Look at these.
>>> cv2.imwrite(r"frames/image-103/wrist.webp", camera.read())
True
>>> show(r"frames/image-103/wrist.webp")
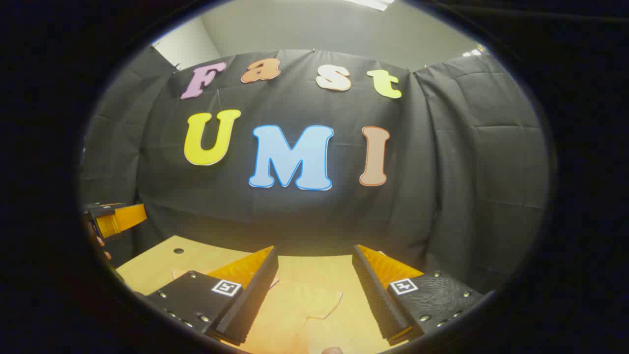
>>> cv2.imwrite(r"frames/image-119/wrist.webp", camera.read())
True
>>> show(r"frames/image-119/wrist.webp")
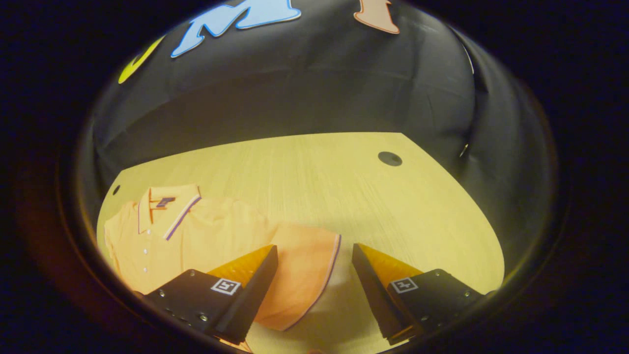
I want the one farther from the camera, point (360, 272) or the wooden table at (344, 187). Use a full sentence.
Measured from the camera, the farther of point (360, 272) and the wooden table at (344, 187) is the wooden table at (344, 187).
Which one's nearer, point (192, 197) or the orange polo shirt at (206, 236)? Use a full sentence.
Comparing how far point (192, 197) and the orange polo shirt at (206, 236) are from the camera, the nearer is the orange polo shirt at (206, 236).
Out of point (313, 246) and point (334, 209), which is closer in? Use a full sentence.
Of point (334, 209) and point (313, 246), the one nearer the lens is point (313, 246).
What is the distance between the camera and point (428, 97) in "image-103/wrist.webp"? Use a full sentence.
The camera sees point (428, 97) in "image-103/wrist.webp" at a depth of 25.3 inches.
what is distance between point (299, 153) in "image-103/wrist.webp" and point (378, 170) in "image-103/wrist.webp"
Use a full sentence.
The actual distance between point (299, 153) in "image-103/wrist.webp" and point (378, 170) in "image-103/wrist.webp" is close to 14.3 inches.
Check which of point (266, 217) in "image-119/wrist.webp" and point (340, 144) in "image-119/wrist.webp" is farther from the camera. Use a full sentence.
Comparing point (340, 144) in "image-119/wrist.webp" and point (266, 217) in "image-119/wrist.webp", the more distant object is point (340, 144) in "image-119/wrist.webp".
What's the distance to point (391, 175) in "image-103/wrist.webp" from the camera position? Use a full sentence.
By my estimate, point (391, 175) in "image-103/wrist.webp" is 26.9 inches from the camera.
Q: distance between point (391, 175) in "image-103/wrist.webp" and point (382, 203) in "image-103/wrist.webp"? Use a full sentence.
The direct distance between point (391, 175) in "image-103/wrist.webp" and point (382, 203) in "image-103/wrist.webp" works out to 6.3 inches.
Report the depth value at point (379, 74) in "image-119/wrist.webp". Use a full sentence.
Point (379, 74) in "image-119/wrist.webp" lies at roughly 10.8 inches from the camera.
